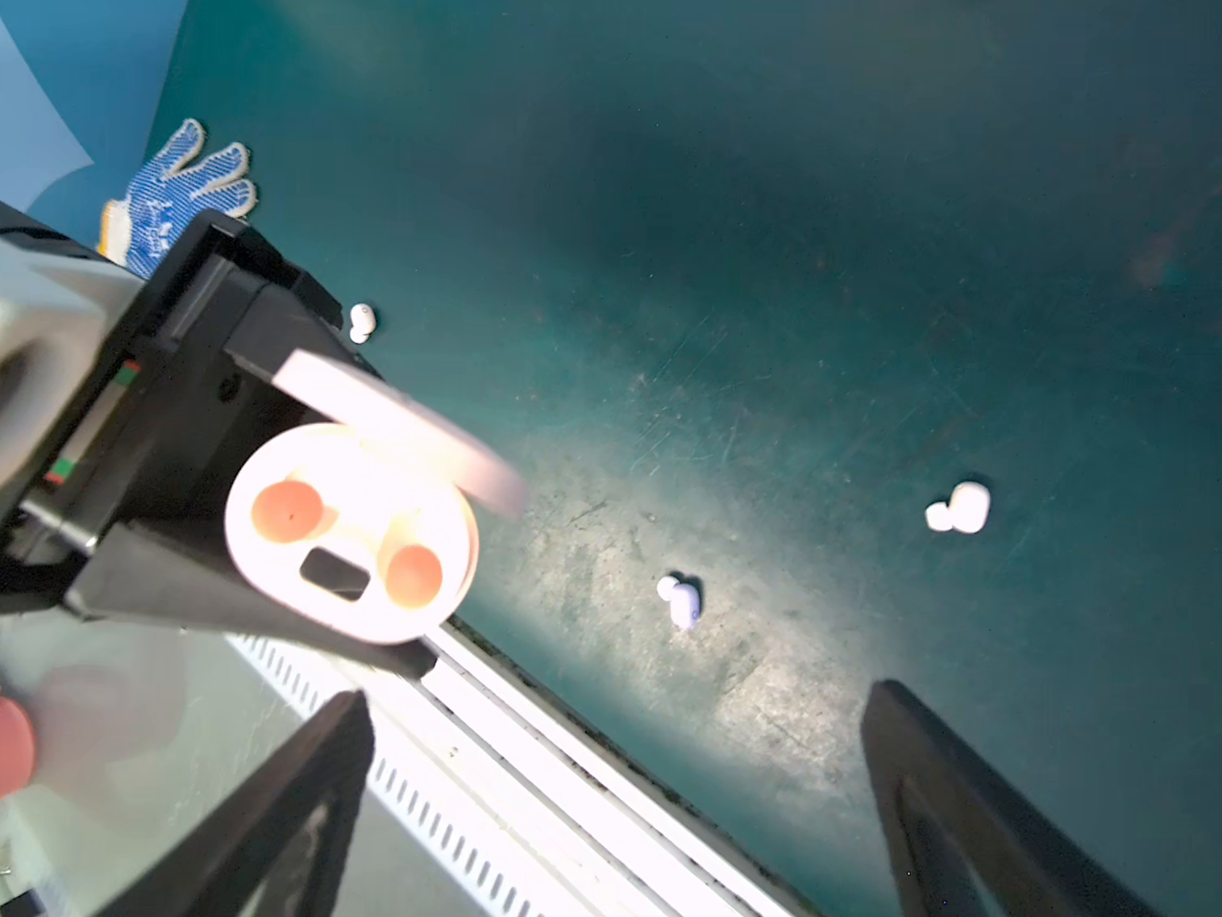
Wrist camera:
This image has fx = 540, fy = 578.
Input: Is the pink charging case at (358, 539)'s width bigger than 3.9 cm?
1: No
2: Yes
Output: 2
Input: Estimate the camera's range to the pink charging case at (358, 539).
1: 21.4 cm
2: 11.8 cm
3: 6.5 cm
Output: 2
